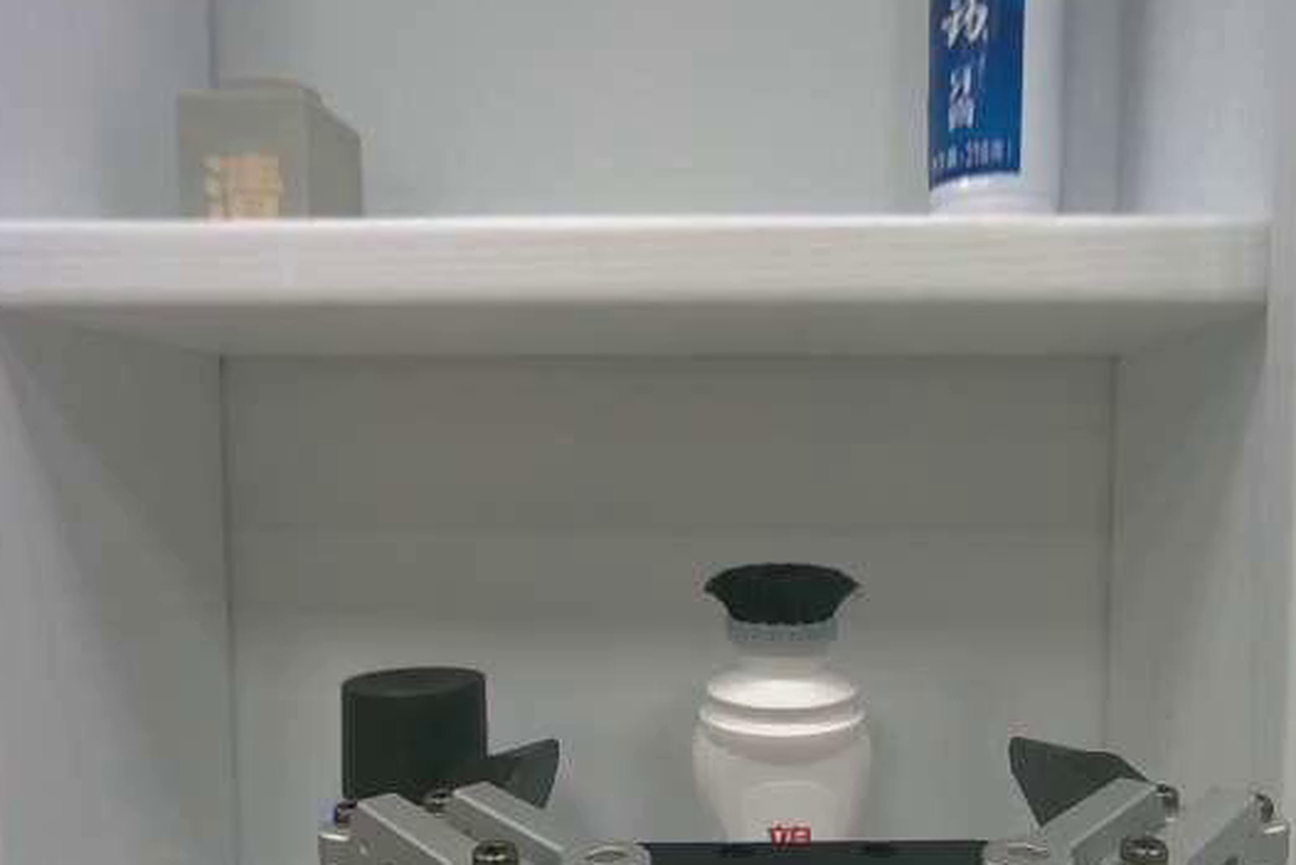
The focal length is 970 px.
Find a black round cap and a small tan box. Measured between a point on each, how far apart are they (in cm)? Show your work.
Black round cap: at (407, 755), depth ≈ 22.6 cm
Small tan box: at (267, 156), depth ≈ 22.0 cm
Difference in the image plane ≈ 14.2 cm
Depth difference = 22.6 - 22.0 = 0.6 cm
Total distance = √(difference in the image plane² + depth difference²) = √(14.2² + 0.6²) = 14.2 cm
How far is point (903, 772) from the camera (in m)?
0.295
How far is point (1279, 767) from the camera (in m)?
0.176
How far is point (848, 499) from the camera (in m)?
0.291
